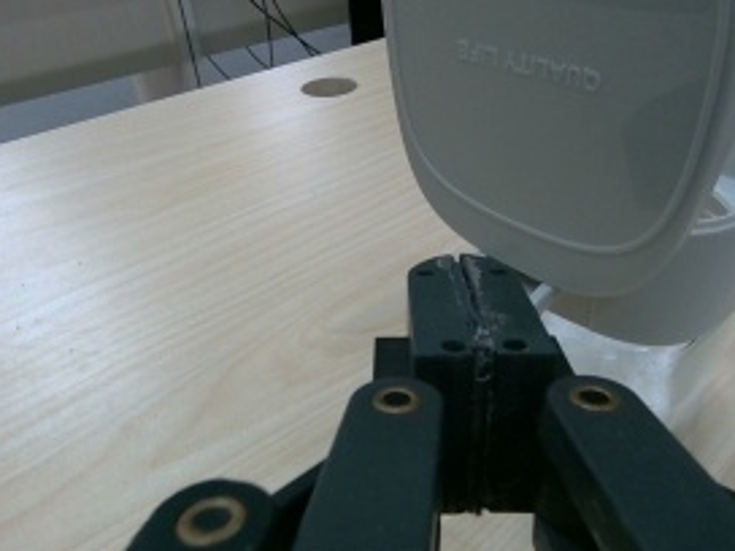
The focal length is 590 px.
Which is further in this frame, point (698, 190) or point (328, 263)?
point (328, 263)

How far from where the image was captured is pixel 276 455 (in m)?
0.21

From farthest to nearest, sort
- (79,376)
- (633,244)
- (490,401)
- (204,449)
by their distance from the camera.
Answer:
1. (79,376)
2. (204,449)
3. (633,244)
4. (490,401)

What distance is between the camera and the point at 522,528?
0.591 feet

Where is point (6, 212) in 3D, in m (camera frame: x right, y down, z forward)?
(-0.213, -0.038, 0.361)

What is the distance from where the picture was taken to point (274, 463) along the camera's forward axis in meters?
0.21

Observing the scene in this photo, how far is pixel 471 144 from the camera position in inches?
4.98

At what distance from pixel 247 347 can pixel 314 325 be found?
30mm

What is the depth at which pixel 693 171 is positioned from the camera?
91mm

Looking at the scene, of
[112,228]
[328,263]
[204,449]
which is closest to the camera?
[204,449]

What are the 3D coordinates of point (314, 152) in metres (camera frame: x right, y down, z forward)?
(-0.035, -0.084, 0.401)

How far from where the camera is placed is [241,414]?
0.23 meters

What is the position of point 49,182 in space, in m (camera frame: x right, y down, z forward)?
(-0.203, -0.060, 0.389)

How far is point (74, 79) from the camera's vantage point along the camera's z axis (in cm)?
161.1

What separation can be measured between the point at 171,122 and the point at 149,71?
4.434 ft

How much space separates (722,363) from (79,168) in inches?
15.39

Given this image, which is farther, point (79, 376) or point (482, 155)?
point (79, 376)

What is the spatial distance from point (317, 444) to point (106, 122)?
35.8 cm

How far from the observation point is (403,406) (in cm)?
7.1

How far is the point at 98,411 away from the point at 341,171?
0.21 meters

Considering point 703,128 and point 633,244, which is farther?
point 633,244

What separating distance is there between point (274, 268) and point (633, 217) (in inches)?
8.51

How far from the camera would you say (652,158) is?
0.10m
